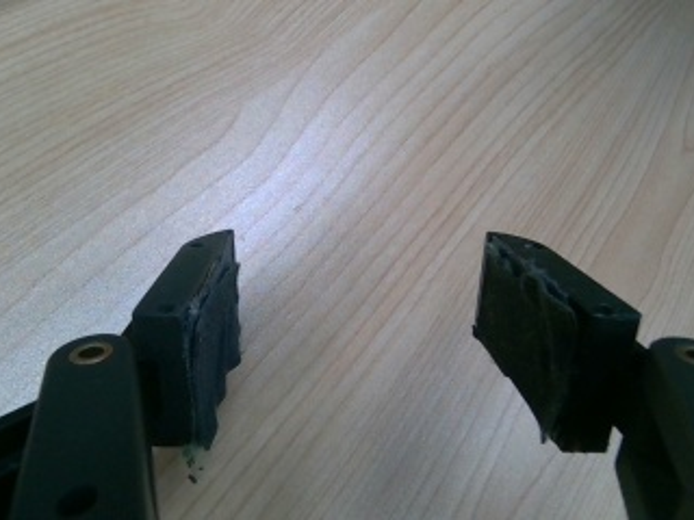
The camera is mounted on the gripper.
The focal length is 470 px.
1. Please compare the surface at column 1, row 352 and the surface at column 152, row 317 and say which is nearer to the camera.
The surface at column 152, row 317.
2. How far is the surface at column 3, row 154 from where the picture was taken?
About 117 mm.
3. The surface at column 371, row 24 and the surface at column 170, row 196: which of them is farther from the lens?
The surface at column 371, row 24.
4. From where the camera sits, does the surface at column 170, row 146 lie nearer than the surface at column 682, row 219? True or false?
True.
